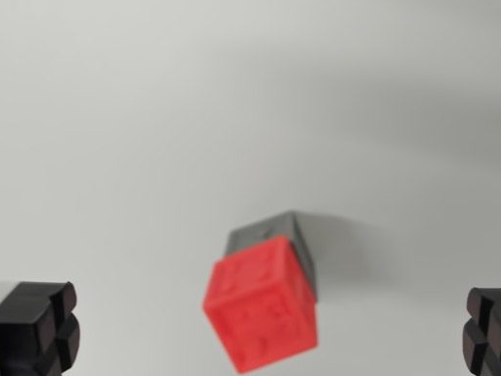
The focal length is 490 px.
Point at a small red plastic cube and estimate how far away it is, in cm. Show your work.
Location: (260, 298)
Opposite edges: (239, 252), (281, 359)
Apparent size = √((281 − 239)² + (359 − 252)²) = 115 px
True size ≈ 7.4 cm
Distance from the camera = focal length × true size / apparent size = 490 × 7.4 / 115 = 31.5 cm
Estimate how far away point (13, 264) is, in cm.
40.7
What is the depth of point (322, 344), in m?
0.423
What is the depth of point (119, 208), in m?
0.390
